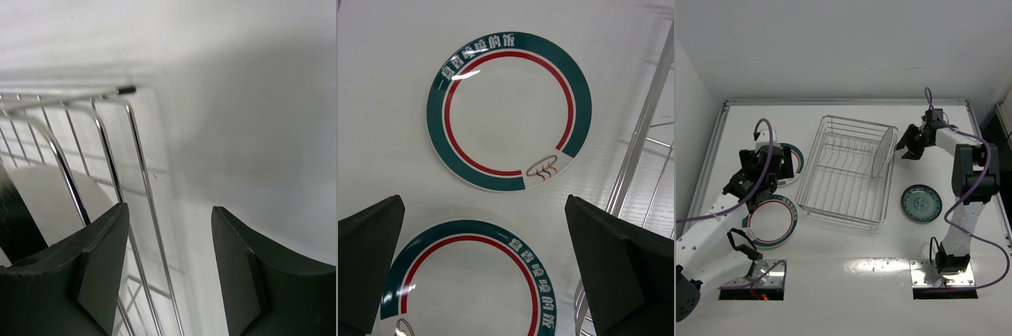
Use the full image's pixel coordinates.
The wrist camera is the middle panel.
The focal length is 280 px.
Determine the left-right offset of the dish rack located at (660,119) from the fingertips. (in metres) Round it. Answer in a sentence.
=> Laterally, the dish rack located at (660,119) lies away from the gripper tips by 0.21 m to the right.
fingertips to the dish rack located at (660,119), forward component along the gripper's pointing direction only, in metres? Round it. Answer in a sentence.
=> Moving straight along its axis, the tool tip reaches the level of the dish rack located at (660,119) after 0.17 m.
